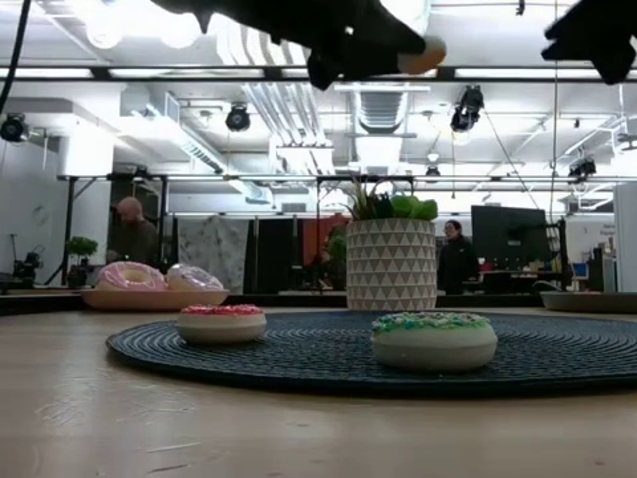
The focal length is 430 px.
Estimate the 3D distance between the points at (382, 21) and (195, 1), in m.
0.167
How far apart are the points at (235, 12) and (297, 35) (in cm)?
6.0
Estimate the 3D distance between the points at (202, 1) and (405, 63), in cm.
20.0
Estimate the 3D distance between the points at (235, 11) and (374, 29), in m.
0.130
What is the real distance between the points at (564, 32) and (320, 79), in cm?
25.3
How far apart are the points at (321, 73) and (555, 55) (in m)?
0.246
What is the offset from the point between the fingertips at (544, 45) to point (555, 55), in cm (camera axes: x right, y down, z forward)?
1.4, 0.6, 0.9
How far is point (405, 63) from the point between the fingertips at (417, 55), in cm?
2.0
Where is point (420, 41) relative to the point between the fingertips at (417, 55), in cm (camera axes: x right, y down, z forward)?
0.0, -0.3, -2.4
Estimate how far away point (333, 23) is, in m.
0.365
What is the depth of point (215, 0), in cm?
39.5
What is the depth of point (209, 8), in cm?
40.4
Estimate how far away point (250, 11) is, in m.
0.398
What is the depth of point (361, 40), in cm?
38.9
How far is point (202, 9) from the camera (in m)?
0.390
